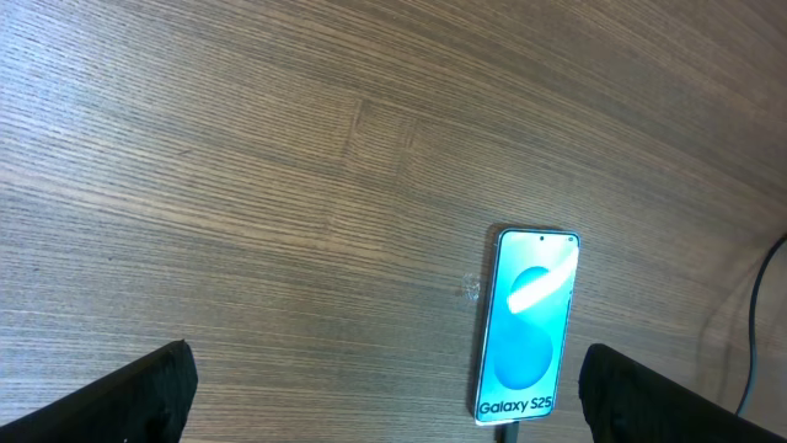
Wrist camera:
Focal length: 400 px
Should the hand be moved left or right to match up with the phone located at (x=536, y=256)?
Right.

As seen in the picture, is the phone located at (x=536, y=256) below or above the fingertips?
Above.

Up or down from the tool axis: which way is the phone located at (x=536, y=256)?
Down.

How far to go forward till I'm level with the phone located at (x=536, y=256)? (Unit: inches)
6.9 in.

